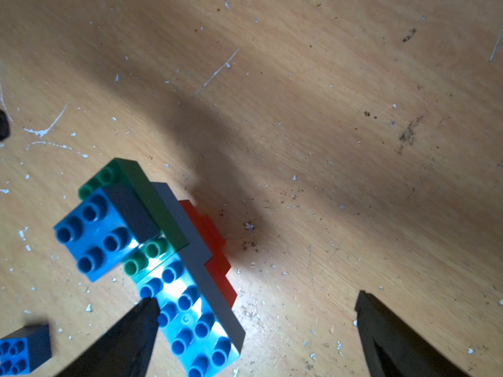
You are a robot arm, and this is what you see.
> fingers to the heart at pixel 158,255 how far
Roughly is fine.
~6 centimetres.
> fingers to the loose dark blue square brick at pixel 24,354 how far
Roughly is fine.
~25 centimetres.
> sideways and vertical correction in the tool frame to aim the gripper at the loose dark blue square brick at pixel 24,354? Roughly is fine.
Left by 21 centimetres and down by 13 centimetres.
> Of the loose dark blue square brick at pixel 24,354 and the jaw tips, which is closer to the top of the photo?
The jaw tips.
